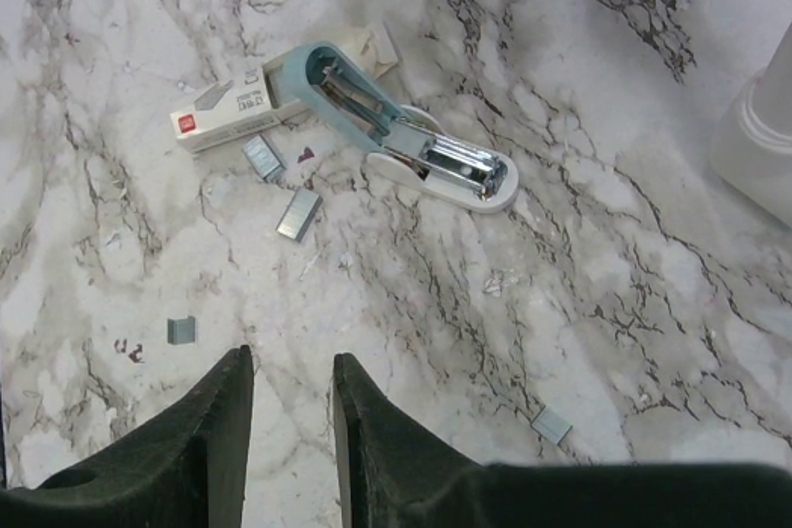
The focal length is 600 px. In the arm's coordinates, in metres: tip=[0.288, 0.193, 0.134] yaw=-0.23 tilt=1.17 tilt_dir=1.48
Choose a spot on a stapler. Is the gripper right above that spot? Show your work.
Stapler: at (407, 149)
Where the gripper would land: (389, 406)
Error right in the picture ~ 0.018 m
Error up in the picture ~ 0.110 m
Picture right, in the arm's axes = (cos(yaw), sin(yaw)) = (cos(-0.23), sin(-0.23)) = (0.974, -0.228)
Picture up, in the arm's axes = (-sin(yaw), cos(yaw)) = (0.228, 0.974)
Move = error right * picture right + error up * picture up = 0.018 * (0.974, -0.228) + 0.110 * (0.228, 0.974) = (0.043, 0.103) m
Target = tip + move = (0.288, 0.193) + (0.043, 0.103) = (0.331, 0.296) m
Length of the move = sqrt(0.043**2 + 0.103**2) = 0.112 m
Lined up (within 0.02 m)? 0.112 >= 0.02, so no
